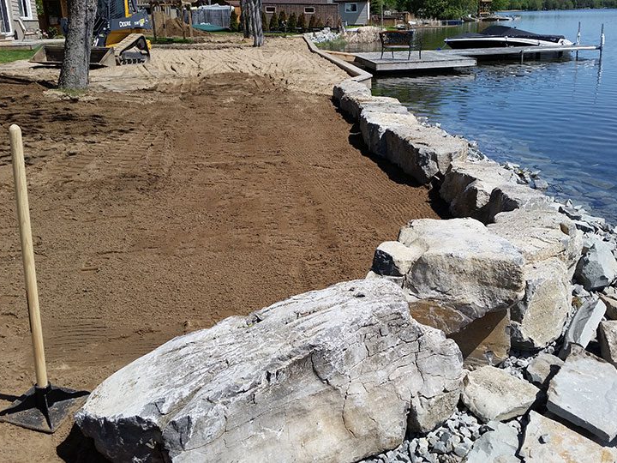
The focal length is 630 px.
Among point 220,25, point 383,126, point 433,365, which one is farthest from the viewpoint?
point 220,25

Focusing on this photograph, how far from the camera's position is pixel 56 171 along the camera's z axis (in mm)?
8150

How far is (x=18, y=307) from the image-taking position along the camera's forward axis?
495 cm

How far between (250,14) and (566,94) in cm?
1749

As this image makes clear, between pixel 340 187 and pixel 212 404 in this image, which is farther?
pixel 340 187

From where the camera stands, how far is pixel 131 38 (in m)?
20.4

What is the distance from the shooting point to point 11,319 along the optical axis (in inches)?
189

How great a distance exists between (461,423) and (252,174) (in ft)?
16.6

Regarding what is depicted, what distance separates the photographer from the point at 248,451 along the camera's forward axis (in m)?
3.18

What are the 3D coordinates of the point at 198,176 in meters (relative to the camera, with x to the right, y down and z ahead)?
(-1.40, -0.71, 8.13)

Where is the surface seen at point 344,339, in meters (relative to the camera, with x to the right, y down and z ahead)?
(0.19, 0.59, 3.39)

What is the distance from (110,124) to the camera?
10.8 meters

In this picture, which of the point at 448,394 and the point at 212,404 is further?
the point at 448,394

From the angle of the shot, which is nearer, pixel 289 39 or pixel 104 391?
pixel 104 391

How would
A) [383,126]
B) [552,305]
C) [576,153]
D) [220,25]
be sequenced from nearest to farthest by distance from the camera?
1. [552,305]
2. [383,126]
3. [576,153]
4. [220,25]

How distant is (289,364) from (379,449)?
82 cm

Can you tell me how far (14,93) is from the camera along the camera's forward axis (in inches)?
516

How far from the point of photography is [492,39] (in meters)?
32.7

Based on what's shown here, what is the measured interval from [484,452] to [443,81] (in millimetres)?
20467

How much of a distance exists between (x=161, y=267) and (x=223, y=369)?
2.55m

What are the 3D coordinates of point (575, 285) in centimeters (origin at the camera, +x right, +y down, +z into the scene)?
(249, 50, 572)

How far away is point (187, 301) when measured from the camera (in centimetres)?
504

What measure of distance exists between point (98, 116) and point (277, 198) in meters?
5.45
